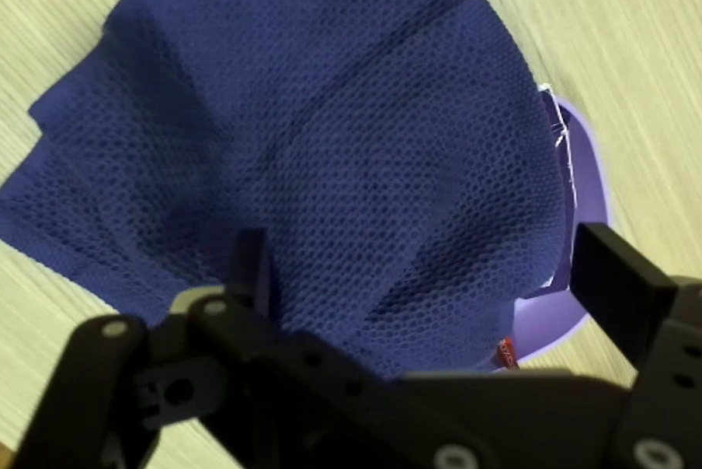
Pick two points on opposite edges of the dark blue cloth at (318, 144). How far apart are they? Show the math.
Physical span ≈ 26.1 cm
Edge pixels: (108, 17), (543, 281)
Span in pixels = √((543 − 108)² + (281 − 17)²) = 509 px
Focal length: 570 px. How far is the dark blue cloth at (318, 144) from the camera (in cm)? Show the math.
Depth = focal length × physical span ÷ span in pixels = 570 × 26.1 ÷ 509 = 29.2 cm
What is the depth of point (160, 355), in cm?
10.5
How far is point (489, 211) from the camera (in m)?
0.307
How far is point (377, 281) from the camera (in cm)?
28.1
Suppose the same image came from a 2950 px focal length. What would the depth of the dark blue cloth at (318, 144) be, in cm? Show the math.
Depth = focal length × physical span ÷ span in pixels = 2950 × 26.1 ÷ 509 = 151.3 cm
